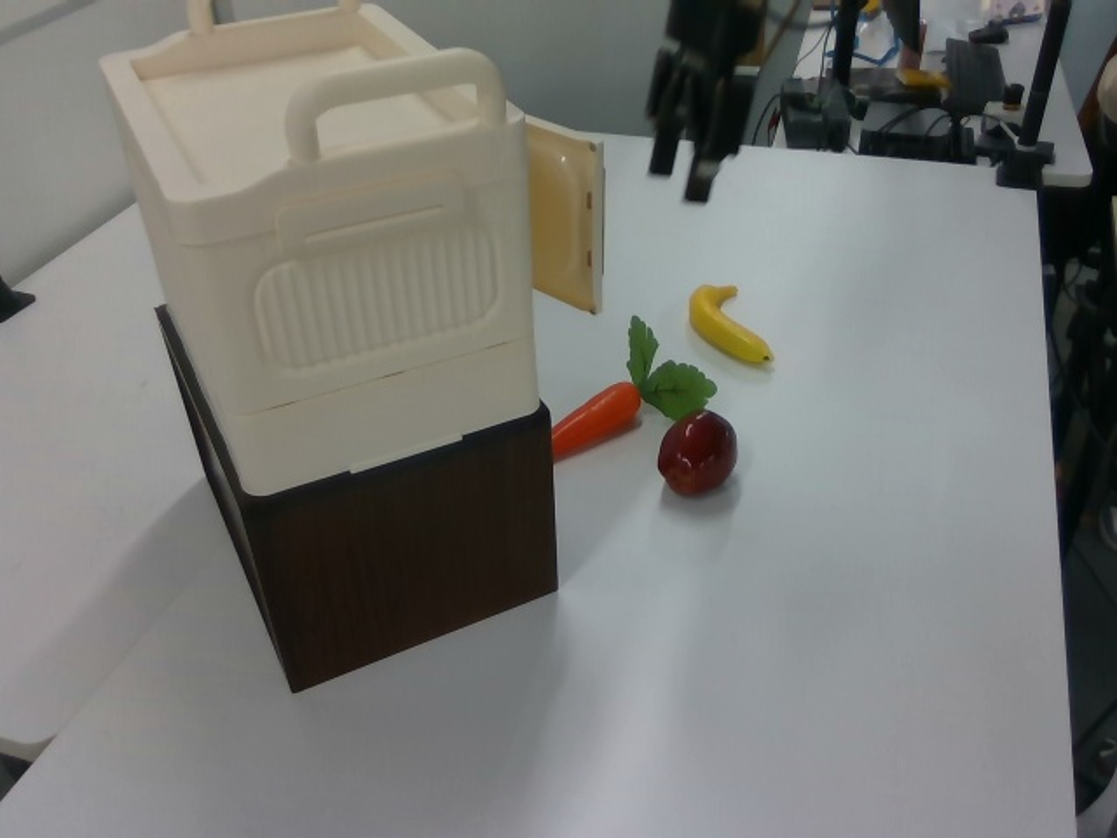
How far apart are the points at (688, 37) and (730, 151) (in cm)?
9.3
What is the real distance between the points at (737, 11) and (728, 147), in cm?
10.1
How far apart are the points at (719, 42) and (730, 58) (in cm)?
1.5
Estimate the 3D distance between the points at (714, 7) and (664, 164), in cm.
15.7
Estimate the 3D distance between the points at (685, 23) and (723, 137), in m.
0.092
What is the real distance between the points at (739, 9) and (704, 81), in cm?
5.9
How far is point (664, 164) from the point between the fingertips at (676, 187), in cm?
3.8
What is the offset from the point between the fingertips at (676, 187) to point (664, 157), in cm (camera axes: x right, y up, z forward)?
-0.8, 3.1, 2.4
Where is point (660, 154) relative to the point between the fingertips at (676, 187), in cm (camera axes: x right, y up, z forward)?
-1.1, 3.4, 2.1
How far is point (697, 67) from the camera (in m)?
0.857
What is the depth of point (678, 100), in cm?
88.9
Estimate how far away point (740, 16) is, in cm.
81.9
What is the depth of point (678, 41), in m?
0.838
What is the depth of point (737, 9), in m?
0.816
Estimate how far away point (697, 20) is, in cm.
82.3
